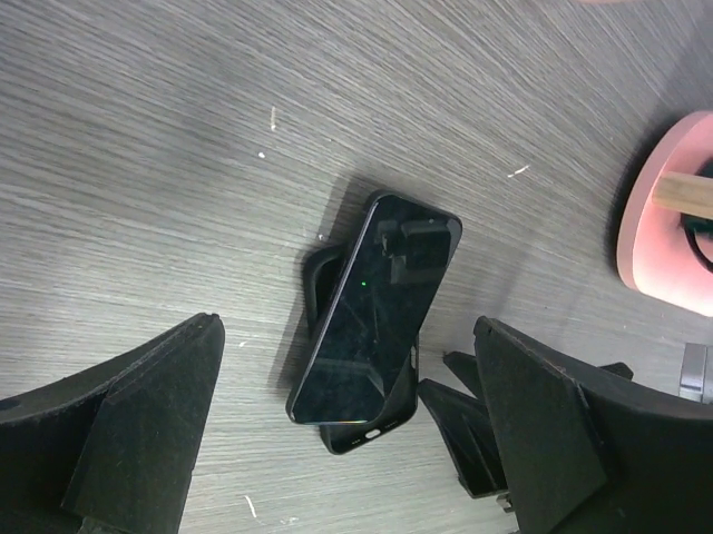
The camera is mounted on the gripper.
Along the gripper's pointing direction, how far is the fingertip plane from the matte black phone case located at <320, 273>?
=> Around 71 millimetres
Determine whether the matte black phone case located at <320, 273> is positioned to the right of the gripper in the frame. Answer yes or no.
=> No
